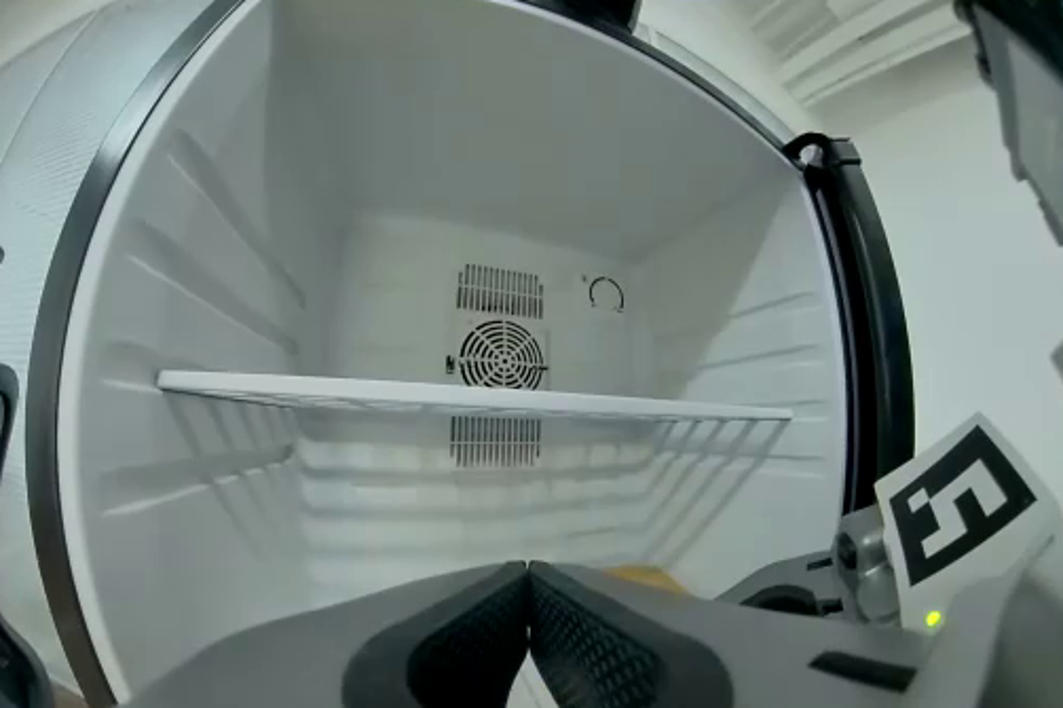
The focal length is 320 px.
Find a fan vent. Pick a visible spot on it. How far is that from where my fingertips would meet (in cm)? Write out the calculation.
Where the fingertips would meet: pixel (540, 548), depth ≈ 11.0 cm
Fan vent: pixel (501, 356), depth ≈ 31.2 cm
Forward = object depth - fingertip depth = 31.2 - 11.0 = 20.2 cm
Right of the fingertips ≈ -2.5 cm
Down from the fingertips ≈ -9.8 cm
Straight-line distance = sqrt(forward^2 + right^2 + down^2) = sqrt(20.2^2 + (-2.5)^2 + (-9.8)^2) = 22.6 cm
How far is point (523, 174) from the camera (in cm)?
23.8
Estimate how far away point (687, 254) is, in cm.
29.7
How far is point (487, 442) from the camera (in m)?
0.305
